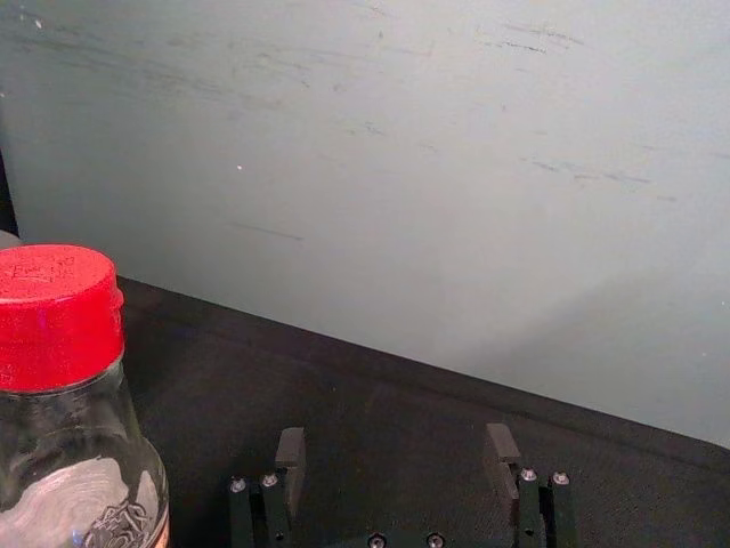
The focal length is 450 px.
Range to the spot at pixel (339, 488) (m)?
Relative to the camera, the spot at pixel (339, 488) sits at a depth of 0.264 metres.
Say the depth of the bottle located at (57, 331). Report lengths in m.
Measured from the camera, the bottle located at (57, 331) is 0.093 metres away.
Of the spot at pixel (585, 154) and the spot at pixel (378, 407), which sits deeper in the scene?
In terms of distance to the camera, between the spot at pixel (585, 154) and the spot at pixel (378, 407) the larger belongs to the spot at pixel (585, 154).
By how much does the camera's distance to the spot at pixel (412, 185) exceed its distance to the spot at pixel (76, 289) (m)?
Depth-wise, the spot at pixel (412, 185) exceeds the spot at pixel (76, 289) by 0.526 metres.
